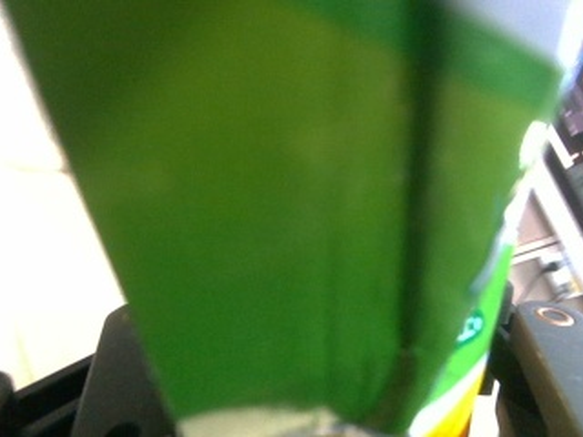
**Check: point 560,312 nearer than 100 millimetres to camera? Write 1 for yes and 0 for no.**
1

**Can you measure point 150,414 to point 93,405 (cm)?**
Roughly 0.9 centimetres

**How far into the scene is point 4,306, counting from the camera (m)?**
Roughly 0.156 metres

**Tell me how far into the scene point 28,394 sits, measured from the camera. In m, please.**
Roughly 0.063 metres

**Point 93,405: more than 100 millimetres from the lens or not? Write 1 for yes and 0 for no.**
0

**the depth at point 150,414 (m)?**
Roughly 0.055 metres

